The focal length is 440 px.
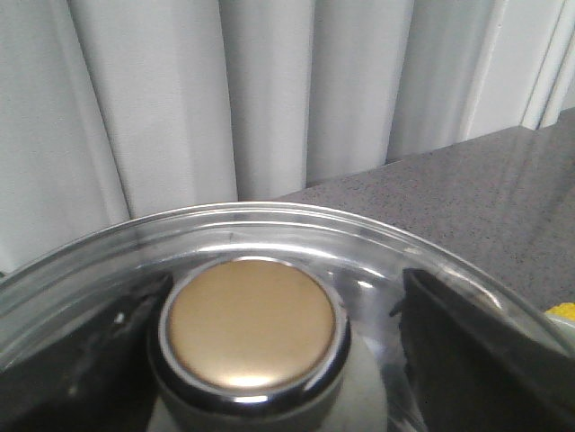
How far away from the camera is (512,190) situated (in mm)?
490

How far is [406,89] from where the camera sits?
1.758ft

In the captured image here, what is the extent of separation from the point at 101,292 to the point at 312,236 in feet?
0.320

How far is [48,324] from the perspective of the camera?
17.6cm

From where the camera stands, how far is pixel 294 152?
1.576 feet

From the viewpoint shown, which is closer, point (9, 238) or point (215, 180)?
point (9, 238)

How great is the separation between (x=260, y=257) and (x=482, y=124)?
22.61 inches

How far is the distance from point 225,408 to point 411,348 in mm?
54

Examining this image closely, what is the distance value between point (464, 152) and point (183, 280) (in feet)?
1.727

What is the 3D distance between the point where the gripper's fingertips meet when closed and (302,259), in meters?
0.099

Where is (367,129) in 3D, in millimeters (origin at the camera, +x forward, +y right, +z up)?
(531, 95, 83)

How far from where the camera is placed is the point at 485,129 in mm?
606

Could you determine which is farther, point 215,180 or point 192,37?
point 215,180

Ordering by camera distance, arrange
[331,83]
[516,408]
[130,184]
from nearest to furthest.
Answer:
[516,408], [130,184], [331,83]

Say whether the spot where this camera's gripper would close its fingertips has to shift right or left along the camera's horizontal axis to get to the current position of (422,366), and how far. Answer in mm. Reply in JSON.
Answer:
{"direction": "right", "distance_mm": 32}

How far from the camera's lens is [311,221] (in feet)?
0.710

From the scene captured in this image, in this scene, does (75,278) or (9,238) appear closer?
(75,278)

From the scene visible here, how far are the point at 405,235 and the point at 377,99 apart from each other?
0.337 meters

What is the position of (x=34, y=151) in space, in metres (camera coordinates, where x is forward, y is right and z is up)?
(0.340, -0.193, 0.035)

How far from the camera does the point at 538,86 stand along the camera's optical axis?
598mm

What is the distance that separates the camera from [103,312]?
0.291 feet

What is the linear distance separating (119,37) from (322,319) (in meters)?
0.326

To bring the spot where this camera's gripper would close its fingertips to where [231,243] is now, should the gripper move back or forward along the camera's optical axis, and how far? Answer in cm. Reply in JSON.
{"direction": "forward", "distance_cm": 9.5}

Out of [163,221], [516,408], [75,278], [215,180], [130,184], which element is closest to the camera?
[516,408]

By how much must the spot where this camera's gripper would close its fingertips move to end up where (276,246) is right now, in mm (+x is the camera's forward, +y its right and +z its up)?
(98, -5, 10)

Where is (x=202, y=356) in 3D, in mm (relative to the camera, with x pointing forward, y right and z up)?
(81, -15, -29)

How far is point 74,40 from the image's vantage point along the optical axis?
1.066 ft
